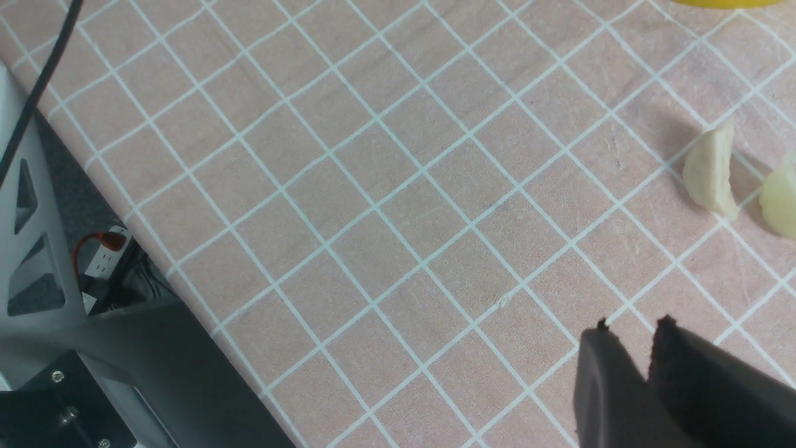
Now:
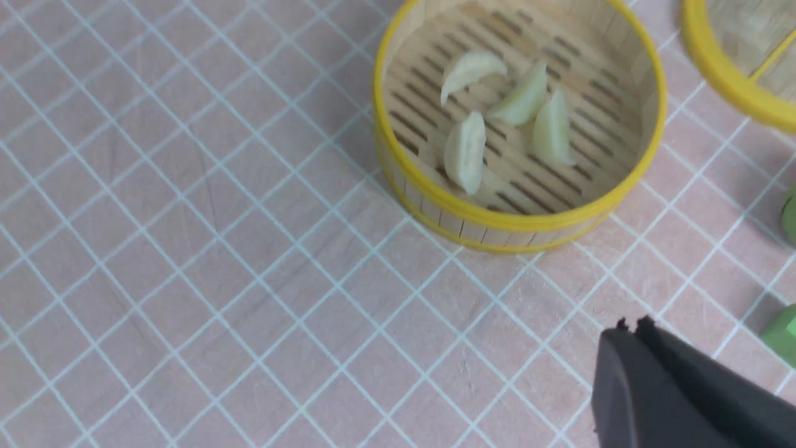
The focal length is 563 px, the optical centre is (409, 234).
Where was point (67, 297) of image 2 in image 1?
[171, 36]
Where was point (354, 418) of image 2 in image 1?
[481, 186]
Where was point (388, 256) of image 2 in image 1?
[529, 22]
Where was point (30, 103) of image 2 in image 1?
out of view
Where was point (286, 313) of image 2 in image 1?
[409, 73]
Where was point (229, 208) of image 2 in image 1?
out of view
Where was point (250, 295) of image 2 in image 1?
[369, 51]
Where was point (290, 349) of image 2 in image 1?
[412, 109]
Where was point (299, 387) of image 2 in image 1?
[421, 148]
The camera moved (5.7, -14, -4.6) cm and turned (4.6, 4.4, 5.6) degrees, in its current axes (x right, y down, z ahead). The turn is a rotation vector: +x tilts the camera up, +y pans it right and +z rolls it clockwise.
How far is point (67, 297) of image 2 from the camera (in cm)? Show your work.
Same point in image 1: (171, 36)
Lens distortion: small
Corrected for the turn = (171, 36) rotated by (-4.6, -4.4, -5.6) degrees = (108, 105)
Parallax in y = 105 - 297 = -192 px
Pixels from centre = 105 - 234 = -129 px
Depth = (focal length × move down - pixels from centre × move ahead) / parallax = (563 × (-14) - (-129) × (-4.6)) / (-192) = (-7882 - 593.4) / (-192) = -8475.4 / (-192) = 44.1 cm
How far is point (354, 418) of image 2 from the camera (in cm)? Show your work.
Same point in image 1: (481, 186)
Lens distortion: small
Corrected for the turn = (481, 186) rotated by (-4.6, -4.4, -5.6) degrees = (434, 227)
Parallax in y = 227 - 418 = -191 px
Pixels from centre = 227 - 234 = -7 px
Depth = (focal length × move down - pixels from centre × move ahead) / parallax = (563 × (-14) - (-7) × (-4.6)) / (-191) = (-7882 - 32.2) / (-191) = -7914.2 / (-191) = 41.4 cm
